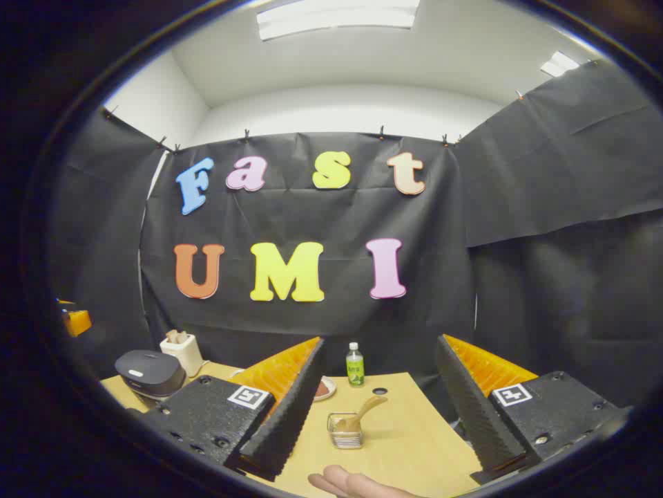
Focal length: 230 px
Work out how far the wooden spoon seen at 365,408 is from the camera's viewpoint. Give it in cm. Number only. 37.7
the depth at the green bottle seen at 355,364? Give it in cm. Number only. 70.8
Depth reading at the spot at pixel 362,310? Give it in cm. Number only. 98.4
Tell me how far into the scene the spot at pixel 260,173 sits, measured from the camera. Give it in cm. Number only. 113.5
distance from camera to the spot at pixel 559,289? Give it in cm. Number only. 43.8
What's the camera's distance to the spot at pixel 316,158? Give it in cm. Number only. 114.6
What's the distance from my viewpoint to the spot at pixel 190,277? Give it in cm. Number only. 101.4
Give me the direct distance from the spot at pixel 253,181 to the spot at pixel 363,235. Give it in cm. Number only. 69.0
